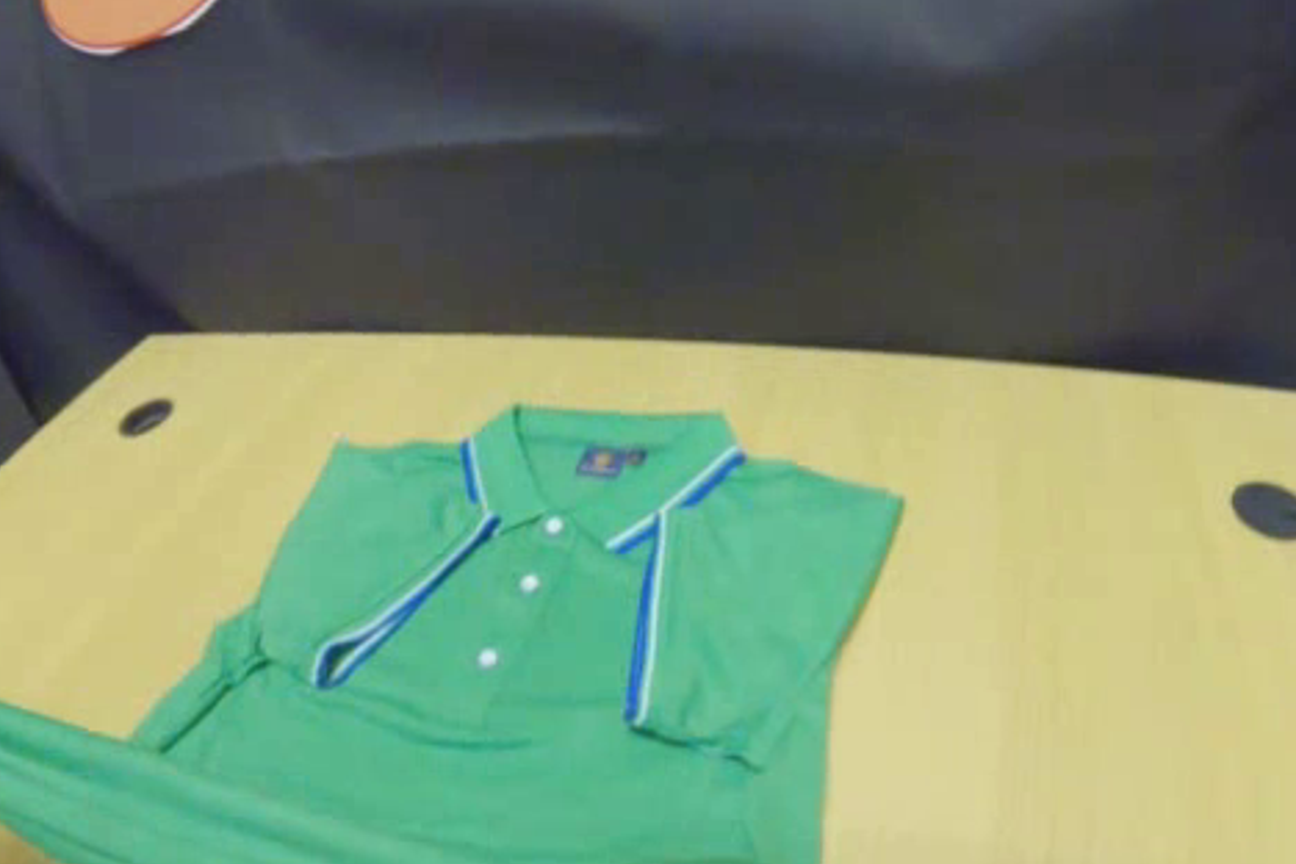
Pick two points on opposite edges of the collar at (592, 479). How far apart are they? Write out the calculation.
Physical span ≈ 16.2 cm
Edges: (462, 475), (717, 483)
Span in pixels = √((717 − 462)² + (483 − 475)²) = 255 px
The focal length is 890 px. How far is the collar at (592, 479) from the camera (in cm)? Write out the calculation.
Depth = focal length × physical span ÷ span in pixels = 890 × 16.2 ÷ 255 = 56.5 cm
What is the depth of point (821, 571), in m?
0.465
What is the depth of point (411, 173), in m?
0.605
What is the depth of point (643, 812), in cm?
36.1
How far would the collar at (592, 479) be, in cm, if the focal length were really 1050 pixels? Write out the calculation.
Depth = focal length × physical span ÷ span in pixels = 1050 × 16.2 ÷ 255 = 66.7 cm
